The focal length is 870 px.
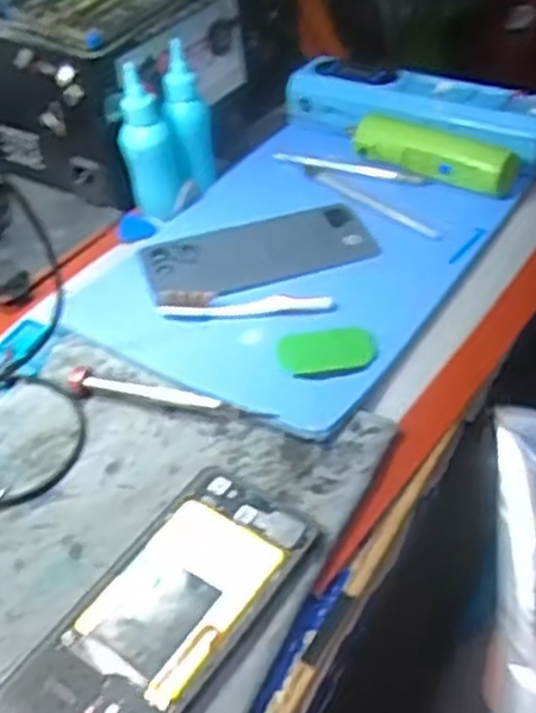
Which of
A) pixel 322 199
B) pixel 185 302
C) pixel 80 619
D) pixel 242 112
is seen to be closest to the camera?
pixel 80 619

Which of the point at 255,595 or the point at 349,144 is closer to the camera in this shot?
the point at 255,595

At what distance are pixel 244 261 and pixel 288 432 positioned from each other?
0.559 feet

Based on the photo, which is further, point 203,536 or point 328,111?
point 328,111

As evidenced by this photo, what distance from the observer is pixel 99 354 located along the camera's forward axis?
52.3cm

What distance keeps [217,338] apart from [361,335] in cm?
8.7

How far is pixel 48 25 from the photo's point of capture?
575 millimetres

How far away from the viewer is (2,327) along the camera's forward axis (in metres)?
0.57

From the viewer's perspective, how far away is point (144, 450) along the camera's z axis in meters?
0.47

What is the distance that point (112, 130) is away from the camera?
0.60 metres

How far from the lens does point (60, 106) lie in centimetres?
60.6

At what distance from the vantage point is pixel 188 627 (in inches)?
15.34

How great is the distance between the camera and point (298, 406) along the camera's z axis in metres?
0.48

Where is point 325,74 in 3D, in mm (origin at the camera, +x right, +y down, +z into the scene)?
(47, -231, 701)

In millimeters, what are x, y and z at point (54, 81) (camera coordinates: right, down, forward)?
(-149, -192, 590)

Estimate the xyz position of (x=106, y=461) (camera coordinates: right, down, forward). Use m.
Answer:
(-0.087, 0.056, 0.469)

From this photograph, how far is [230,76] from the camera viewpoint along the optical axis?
689 millimetres

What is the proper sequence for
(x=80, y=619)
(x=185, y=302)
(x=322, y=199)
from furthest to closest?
(x=322, y=199), (x=185, y=302), (x=80, y=619)

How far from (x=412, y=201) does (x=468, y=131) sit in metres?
0.07

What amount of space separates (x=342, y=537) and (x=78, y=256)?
11.45 inches

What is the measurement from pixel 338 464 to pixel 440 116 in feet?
1.05

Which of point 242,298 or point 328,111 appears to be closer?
point 242,298

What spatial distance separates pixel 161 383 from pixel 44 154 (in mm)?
263
